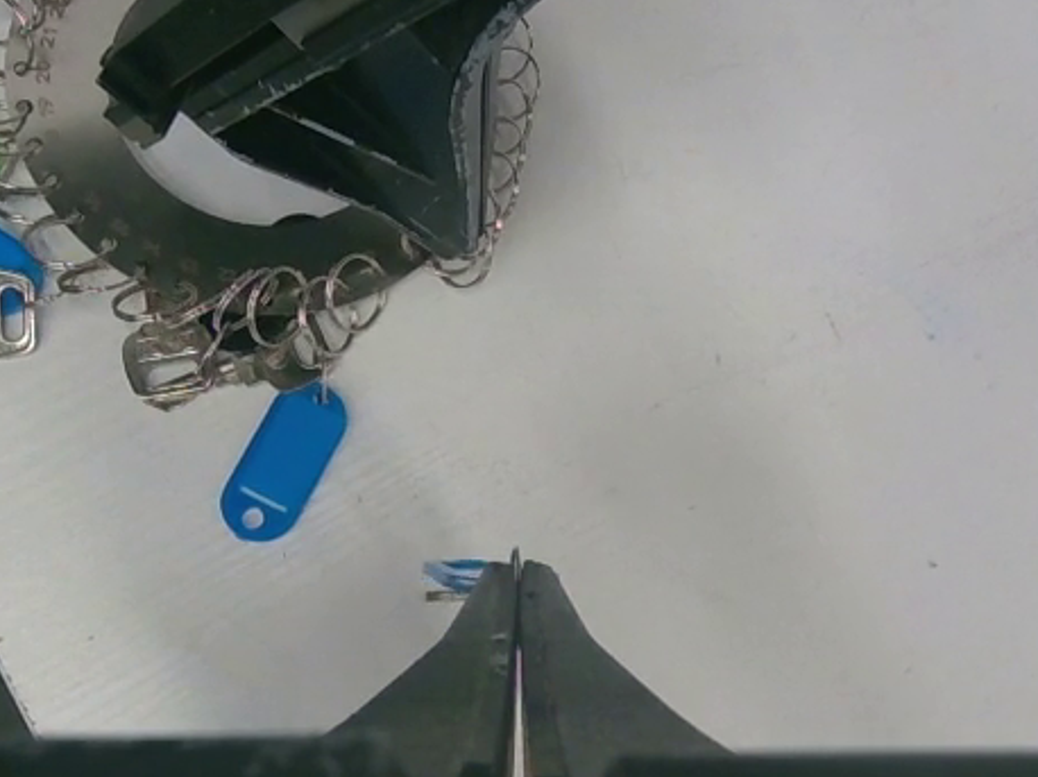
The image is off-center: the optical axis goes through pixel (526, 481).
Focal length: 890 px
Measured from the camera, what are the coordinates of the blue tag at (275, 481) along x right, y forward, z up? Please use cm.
-7.0, 24.6, 0.0
